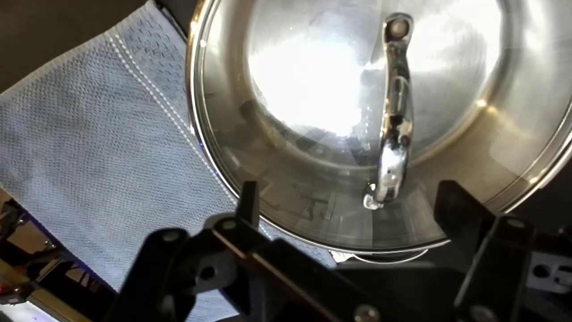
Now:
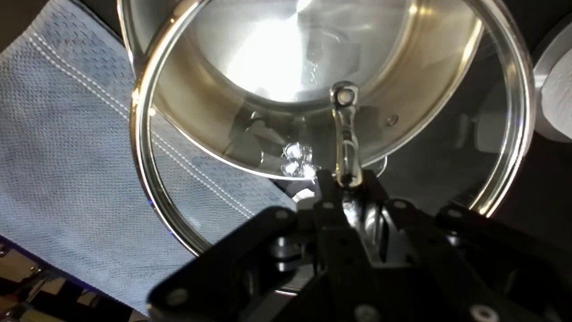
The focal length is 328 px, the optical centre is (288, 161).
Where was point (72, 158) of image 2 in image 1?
[119, 158]
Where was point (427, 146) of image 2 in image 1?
hidden
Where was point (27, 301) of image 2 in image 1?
[36, 280]
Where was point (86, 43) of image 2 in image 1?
[165, 56]
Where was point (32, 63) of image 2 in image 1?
[107, 63]
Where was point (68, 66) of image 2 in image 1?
[140, 73]
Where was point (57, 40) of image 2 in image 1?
[137, 46]
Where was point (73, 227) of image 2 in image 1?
[100, 221]
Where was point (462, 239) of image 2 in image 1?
on the gripper
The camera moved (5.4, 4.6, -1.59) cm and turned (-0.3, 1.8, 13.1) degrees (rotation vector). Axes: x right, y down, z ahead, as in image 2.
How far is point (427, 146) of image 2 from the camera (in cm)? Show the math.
Same point in image 1: hidden, so can't triangulate
Depth ≈ 41.7 cm
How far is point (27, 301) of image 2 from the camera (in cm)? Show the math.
Same point in image 1: (36, 280)
Lens distortion: small
Corrected for the turn = (36, 280) rotated by (0.3, -1.8, -13.1) degrees = (54, 337)
Parallax in y = 337 - 301 = 36 px
Pixels from centre = 337 - 161 = 176 px
Depth = (focal length * move down - pixels from centre * move ahead) / parallax = (328 * 4.6 - 176 * (-1.59)) / 36 = (1508.8 - (-279.84)) / 36 = 1788.64 / 36 = 49.7 cm
